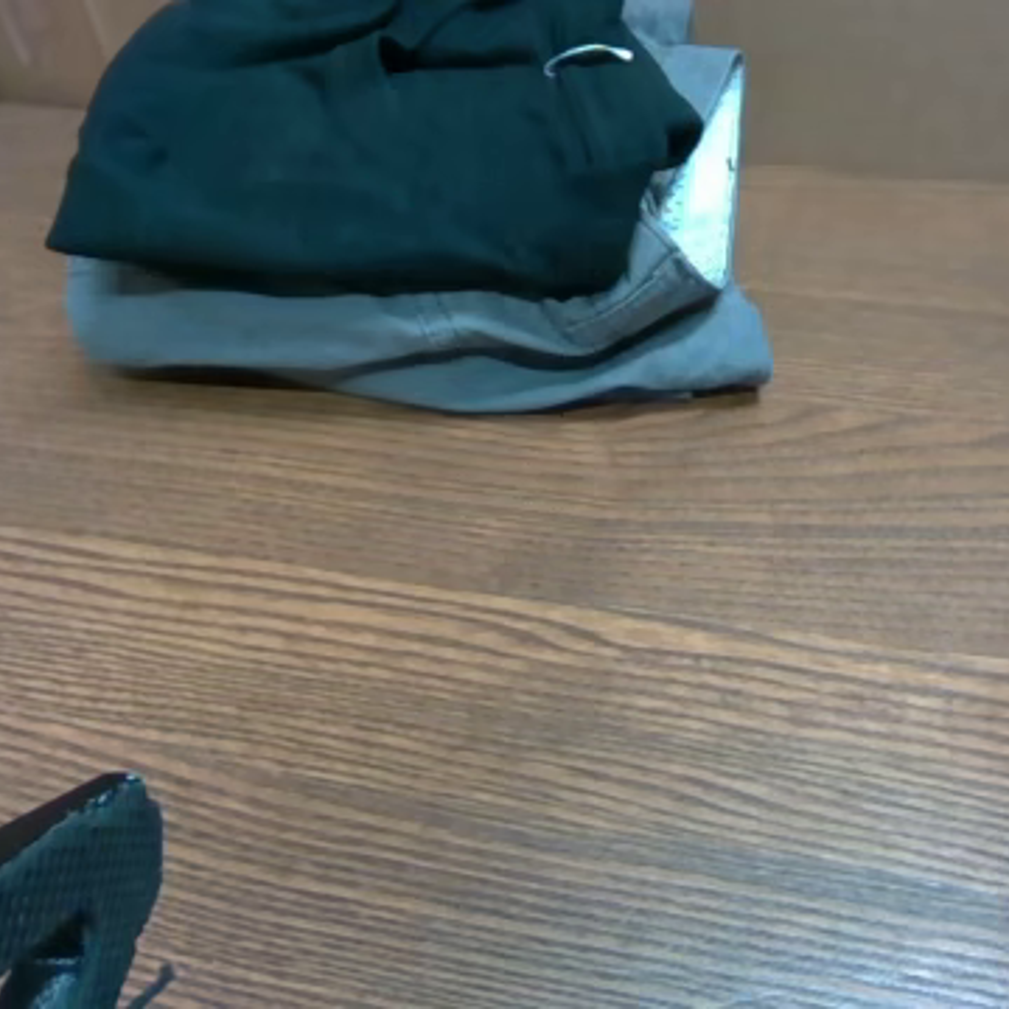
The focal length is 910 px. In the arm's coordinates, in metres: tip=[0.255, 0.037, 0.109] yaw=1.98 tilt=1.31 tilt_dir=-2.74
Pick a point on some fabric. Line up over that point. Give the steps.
Fabric: pixel (334, 144)
Spot straight below the gripper: below the image
Gap right in the image ≈ -0.093 m
Gap up in the image ≈ 0.280 m
Image right, in the arm's axes = (cos(yaw), sin(yaw)) = (cos(1.98), sin(1.98)) = (-0.398, 0.917)
Image up, in the arm's axes = (-sin(yaw), cos(yaw)) = (-0.917, -0.398)
Move = gap right · image right + gap up · image up = -0.093 · (-0.398, 0.917) + 0.280 · (-0.917, -0.398) = (-0.220, -0.197) m
Goal = tip + move = (0.255, 0.037) + (-0.220, -0.197) = (0.035, -0.160) m
Length of the move = √((-0.220)² + (-0.197)²) = 0.295 m
Already lined up (within 0.02 m)? 0.295 ≥ 0.02, so no
